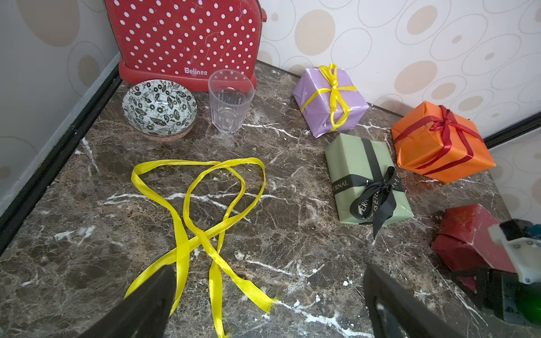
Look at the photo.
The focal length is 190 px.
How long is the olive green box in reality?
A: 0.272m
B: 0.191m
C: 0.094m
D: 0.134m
B: 0.191m
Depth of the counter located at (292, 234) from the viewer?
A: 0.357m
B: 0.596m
A: 0.357m
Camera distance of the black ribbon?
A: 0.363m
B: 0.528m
A: 0.363m
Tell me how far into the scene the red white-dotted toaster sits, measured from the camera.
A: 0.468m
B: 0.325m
B: 0.325m
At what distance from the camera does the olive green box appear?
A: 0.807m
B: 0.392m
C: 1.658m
B: 0.392m
